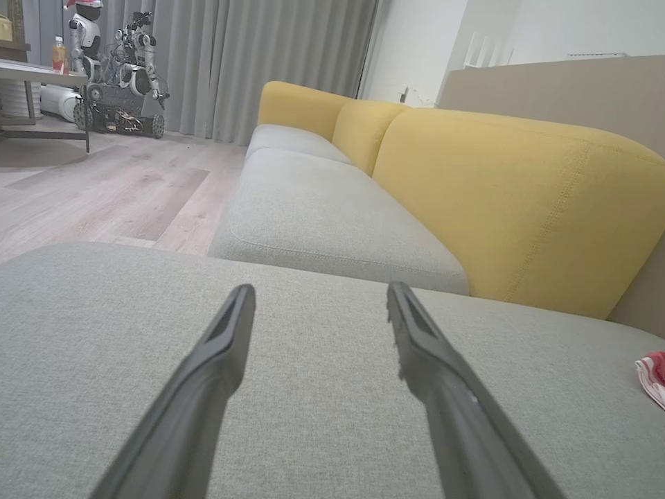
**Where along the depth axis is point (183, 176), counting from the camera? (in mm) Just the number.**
2074

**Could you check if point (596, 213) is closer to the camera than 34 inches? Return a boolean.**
True

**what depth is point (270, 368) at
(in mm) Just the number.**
290

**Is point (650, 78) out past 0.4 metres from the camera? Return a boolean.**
True

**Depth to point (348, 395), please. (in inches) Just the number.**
11.1

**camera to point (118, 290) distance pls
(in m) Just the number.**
0.350

